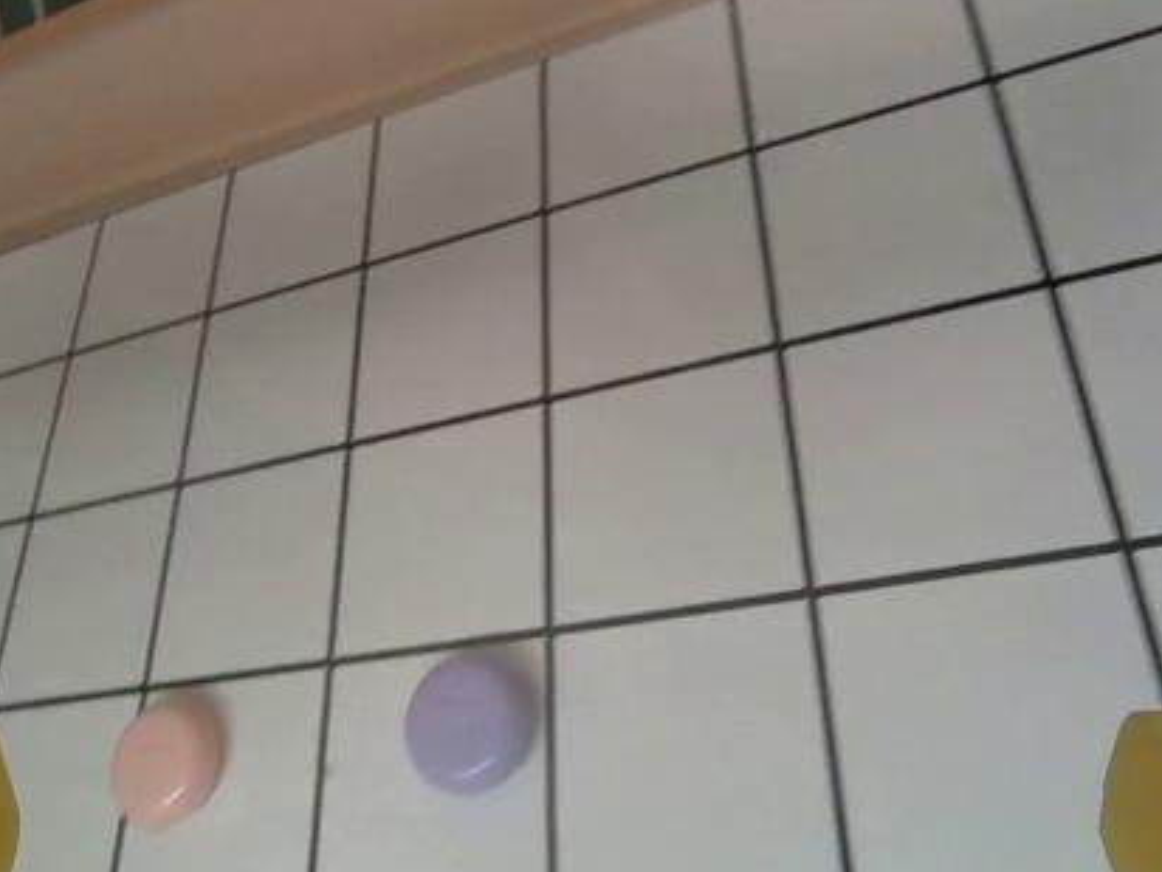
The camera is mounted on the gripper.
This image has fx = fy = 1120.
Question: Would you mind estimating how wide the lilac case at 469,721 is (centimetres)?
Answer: 5.3 cm.

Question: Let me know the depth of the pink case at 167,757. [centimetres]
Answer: 46.2 cm.

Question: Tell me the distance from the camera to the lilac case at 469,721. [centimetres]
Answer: 41.3 cm.

